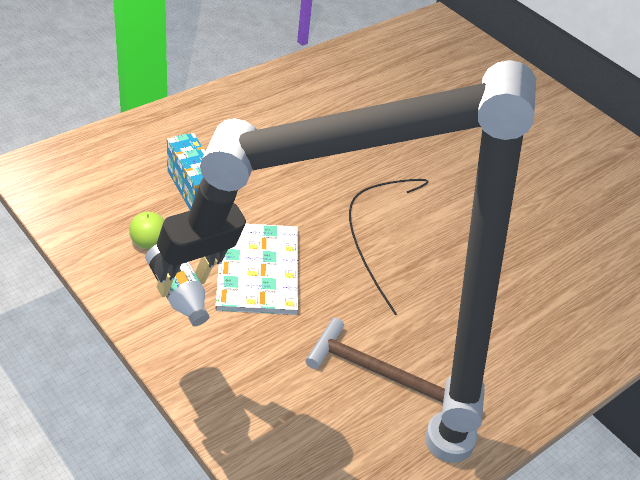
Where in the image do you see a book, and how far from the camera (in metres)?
(260,272), 1.774 metres

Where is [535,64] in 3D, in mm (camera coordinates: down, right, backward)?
(-470, 577, -2426)

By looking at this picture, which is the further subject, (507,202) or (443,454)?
(443,454)

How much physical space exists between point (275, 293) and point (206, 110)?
60.6 cm

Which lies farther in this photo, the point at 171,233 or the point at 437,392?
the point at 437,392

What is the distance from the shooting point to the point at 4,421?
2561 millimetres

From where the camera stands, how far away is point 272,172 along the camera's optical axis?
2.012 metres

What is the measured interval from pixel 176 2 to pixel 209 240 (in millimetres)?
3183

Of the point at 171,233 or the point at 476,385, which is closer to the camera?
the point at 171,233

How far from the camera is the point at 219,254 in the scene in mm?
1383

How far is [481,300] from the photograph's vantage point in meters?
1.273

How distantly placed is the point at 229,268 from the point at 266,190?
0.857 ft

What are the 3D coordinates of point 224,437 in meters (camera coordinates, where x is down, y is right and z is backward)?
(0.331, -0.160, -1.520)

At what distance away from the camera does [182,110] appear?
213.6 centimetres

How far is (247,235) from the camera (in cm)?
184.3

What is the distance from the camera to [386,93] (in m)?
2.270

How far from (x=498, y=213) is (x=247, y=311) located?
689 mm

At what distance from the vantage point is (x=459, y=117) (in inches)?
41.97
